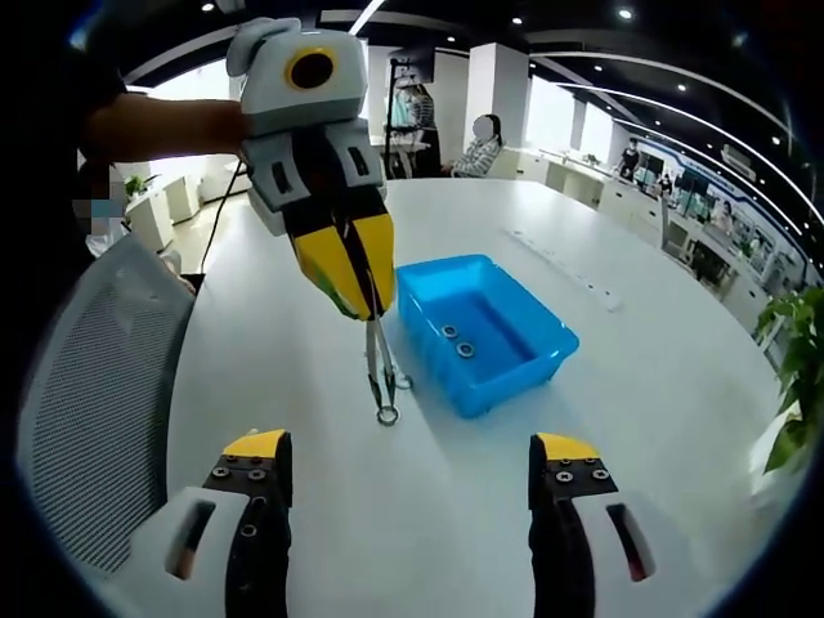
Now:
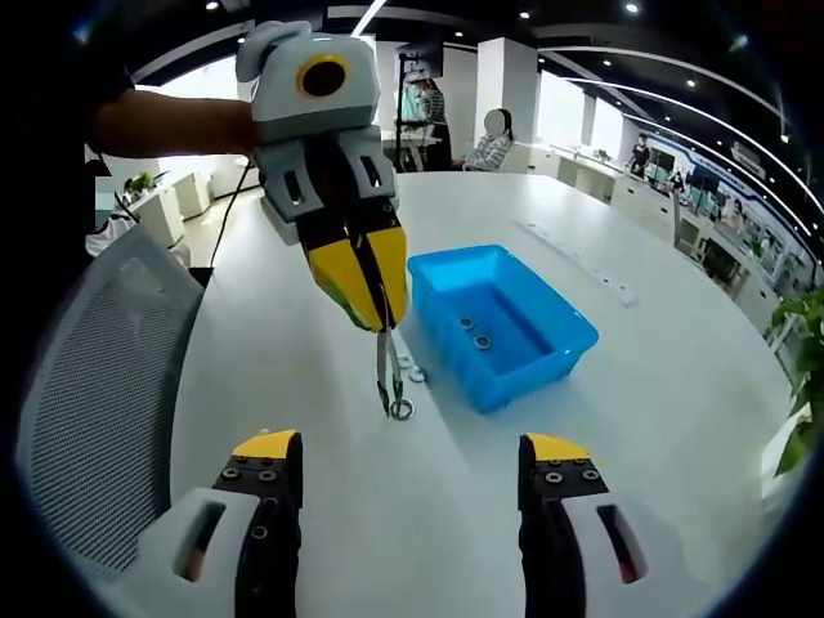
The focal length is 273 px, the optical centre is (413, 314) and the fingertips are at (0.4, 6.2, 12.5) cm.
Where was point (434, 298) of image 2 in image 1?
[419, 307]
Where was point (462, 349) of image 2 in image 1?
[446, 357]
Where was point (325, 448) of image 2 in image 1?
[313, 453]
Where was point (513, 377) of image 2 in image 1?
[495, 384]
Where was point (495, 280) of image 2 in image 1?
[479, 288]
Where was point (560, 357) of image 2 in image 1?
[542, 363]
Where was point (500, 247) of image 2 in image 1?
[484, 257]
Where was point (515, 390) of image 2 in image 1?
[497, 396]
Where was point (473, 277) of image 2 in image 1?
[457, 286]
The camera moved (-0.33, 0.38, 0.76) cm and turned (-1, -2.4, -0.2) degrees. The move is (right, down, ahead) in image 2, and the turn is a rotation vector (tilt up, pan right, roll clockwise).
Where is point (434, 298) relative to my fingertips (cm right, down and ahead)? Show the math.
Same point in image 1: (419, 307)
Lens distortion: small
Without the rotation = (419, 307) rotated by (1, 2.4, 0.2) degrees = (430, 302)
Parallax in x = 430 - 434 = -4 px, too small to triangulate
Depth by eye: about 23.2 cm
Right of the camera = (x - centre x) * depth / focal length = (434 - 413) * 23.2 / 273 = 1.8 cm
Down from the camera = (y - centre y) * depth / focal length = (298 - 314) * 23.2 / 273 = -1.4 cm
Offset = (right, down, depth) - fingertips = (1.8, -1.4, 23.2) - (0.4, 6.2, 12.5) = (1.4, -7.6, 10.7) cm
Between the fingers? no
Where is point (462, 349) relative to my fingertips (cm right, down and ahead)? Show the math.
Same point in image 1: (446, 357)
Lens distortion: small
Without the rotation = (446, 357) rotated by (1, 2.4, 0.2) degrees = (457, 353)
Parallax in x = 457 - 462 = -5 px, too small to triangulate
Depth by eye: about 20.3 cm
Right of the camera = (x - centre x) * depth / focal length = (462 - 413) * 20.3 / 273 = 3.6 cm
Down from the camera = (y - centre y) * depth / focal length = (349 - 314) * 20.3 / 273 = 2.6 cm
Offset = (right, down, depth) - fingertips = (3.6, 2.6, 20.3) - (0.4, 6.2, 12.5) = (3.2, -3.6, 7.8) cm
Between the fingers? no
